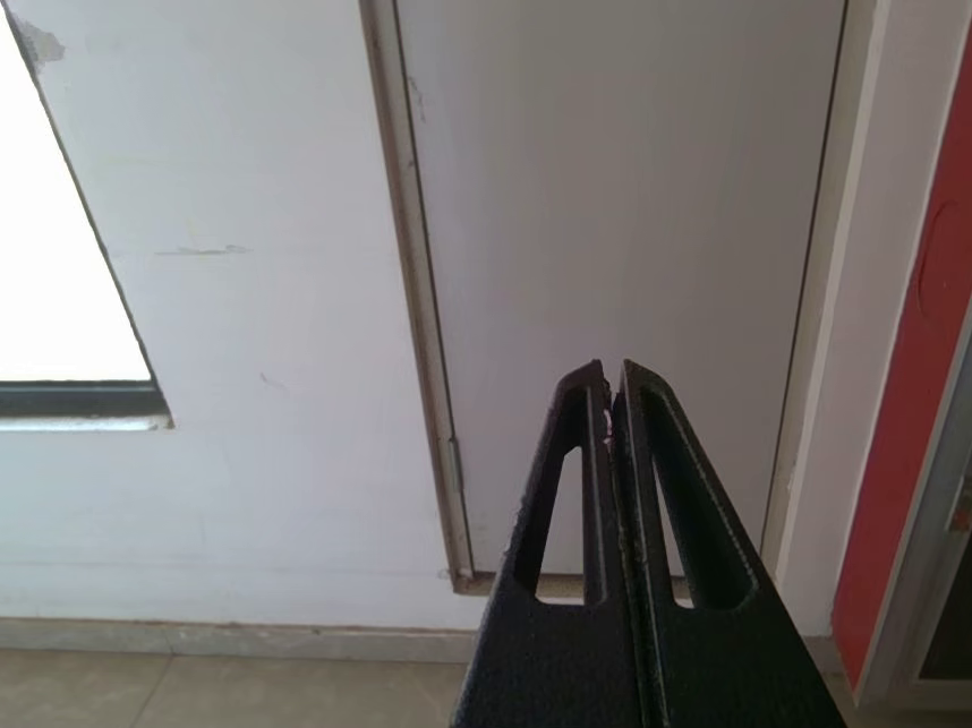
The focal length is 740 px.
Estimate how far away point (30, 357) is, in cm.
124.3
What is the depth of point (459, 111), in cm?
91.3
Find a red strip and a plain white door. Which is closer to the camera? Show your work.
Red strip: pixel (935, 317), depth ≈ 86.8 cm
Plain white door: pixel (612, 228), depth ≈ 98.0 cm
Comparison: 86.8 < 98.0
Closer to the camera: red strip
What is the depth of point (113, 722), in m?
1.387
